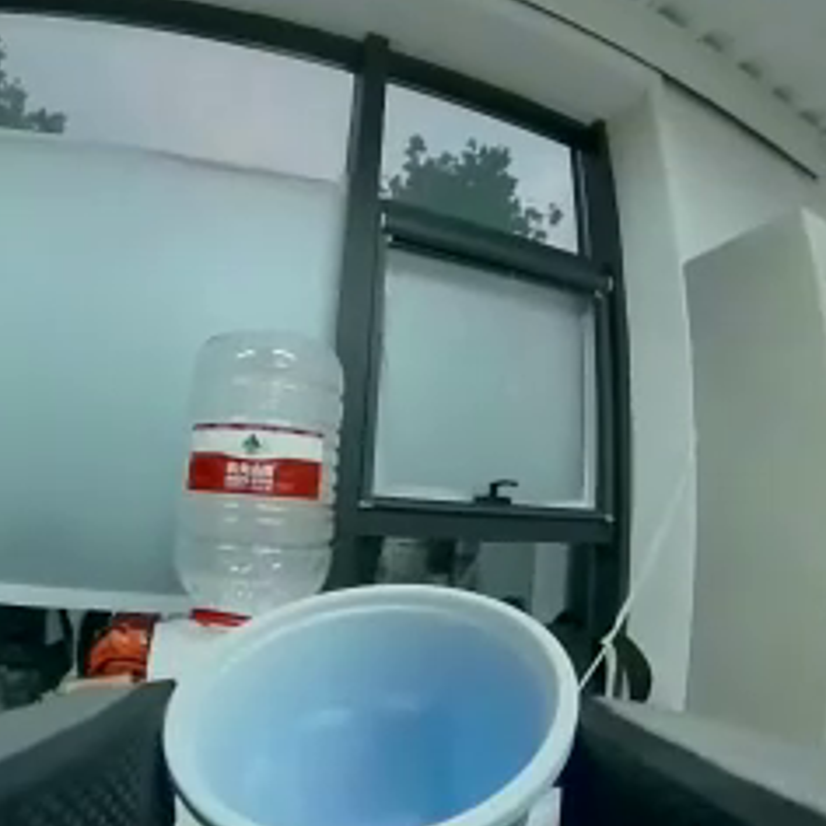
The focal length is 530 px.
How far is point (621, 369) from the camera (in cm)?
153.4
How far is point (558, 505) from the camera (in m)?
1.509
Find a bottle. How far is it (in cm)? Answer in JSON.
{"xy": [267, 393], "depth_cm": 72.3}
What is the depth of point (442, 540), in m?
1.462
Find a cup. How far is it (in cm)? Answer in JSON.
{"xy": [369, 740], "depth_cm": 10.5}
